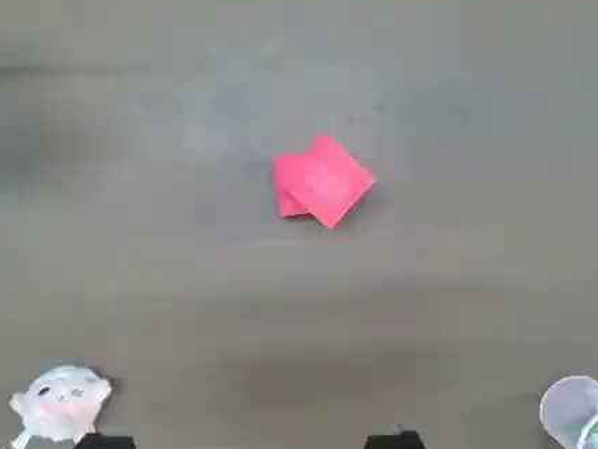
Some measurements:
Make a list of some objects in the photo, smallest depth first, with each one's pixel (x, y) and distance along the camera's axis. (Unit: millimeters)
1. pink sticky note: [326, 180], 465 mm
2. pink sticky note: [289, 205], 503 mm

